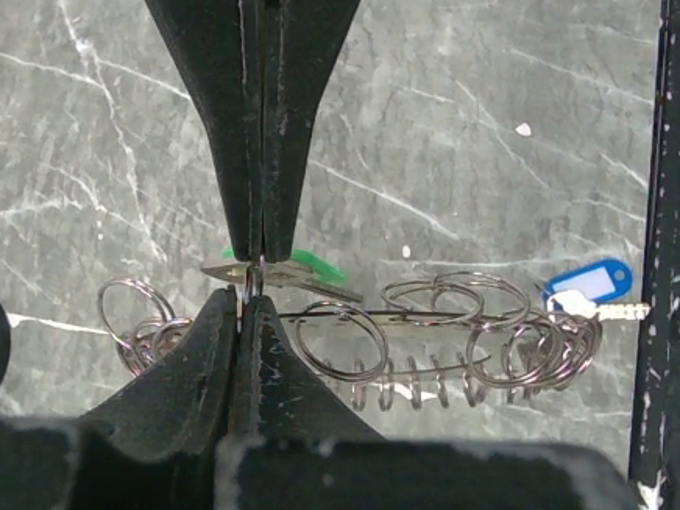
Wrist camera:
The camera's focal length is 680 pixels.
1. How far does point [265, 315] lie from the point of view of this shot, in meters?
The camera is 0.126 m from point [265, 315].
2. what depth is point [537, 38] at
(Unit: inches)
17.7 in.
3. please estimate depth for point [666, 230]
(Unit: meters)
About 0.398 m from the camera.
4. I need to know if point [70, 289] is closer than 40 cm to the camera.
no
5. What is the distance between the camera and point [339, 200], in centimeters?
Somewhere near 45.0 cm.
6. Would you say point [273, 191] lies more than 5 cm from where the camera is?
yes
